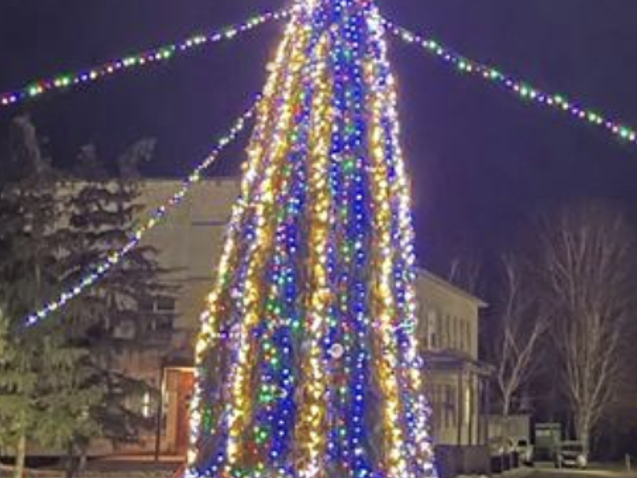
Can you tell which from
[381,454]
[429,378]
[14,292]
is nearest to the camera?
[381,454]

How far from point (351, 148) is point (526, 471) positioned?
38400 mm

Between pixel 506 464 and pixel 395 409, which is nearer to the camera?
pixel 395 409

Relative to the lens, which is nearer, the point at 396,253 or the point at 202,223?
the point at 396,253

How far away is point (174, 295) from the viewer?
47.0 meters

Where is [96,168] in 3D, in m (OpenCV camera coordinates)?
(-6.32, -2.05, 35.22)

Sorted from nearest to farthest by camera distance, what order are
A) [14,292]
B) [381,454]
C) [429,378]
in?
[381,454] < [14,292] < [429,378]

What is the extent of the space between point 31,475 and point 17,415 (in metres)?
8.84

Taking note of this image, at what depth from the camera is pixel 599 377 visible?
54735 mm

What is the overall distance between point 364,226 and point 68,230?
20531 mm

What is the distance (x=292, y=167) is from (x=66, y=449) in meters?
20.7

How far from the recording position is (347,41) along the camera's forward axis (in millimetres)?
15394

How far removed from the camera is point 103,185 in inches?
1399

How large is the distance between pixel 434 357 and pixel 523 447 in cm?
1463

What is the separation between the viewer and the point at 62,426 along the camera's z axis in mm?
31948

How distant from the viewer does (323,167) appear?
14861mm

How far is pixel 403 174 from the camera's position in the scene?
15.3m

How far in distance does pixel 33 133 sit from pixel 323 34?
20.2 m

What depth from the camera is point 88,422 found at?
32.6 meters

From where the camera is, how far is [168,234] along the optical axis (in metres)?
50.8

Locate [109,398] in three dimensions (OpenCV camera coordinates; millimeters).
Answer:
(-5750, 4400, 34364)

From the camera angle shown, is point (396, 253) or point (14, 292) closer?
point (396, 253)

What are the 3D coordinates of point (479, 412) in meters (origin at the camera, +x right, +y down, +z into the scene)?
(6.78, 7.26, 50.08)
